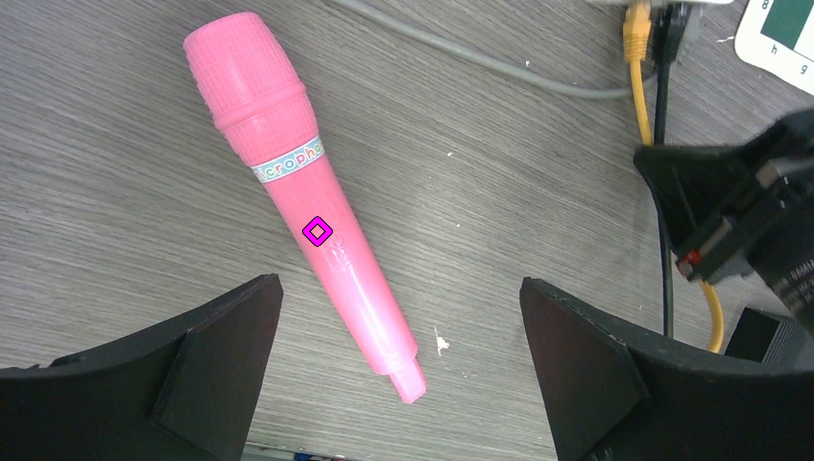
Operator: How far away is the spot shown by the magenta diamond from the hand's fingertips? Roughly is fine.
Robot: 0.07 m in a straight line.
